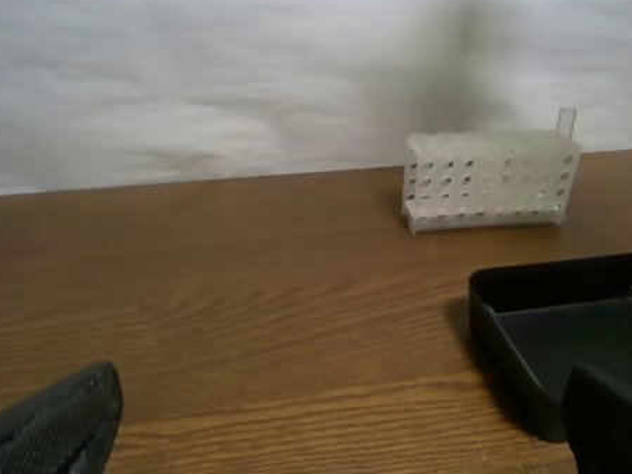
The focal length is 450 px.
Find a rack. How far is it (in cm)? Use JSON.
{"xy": [488, 181], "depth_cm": 48.5}
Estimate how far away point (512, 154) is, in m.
0.474
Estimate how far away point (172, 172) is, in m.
0.615
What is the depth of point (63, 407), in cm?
7.8
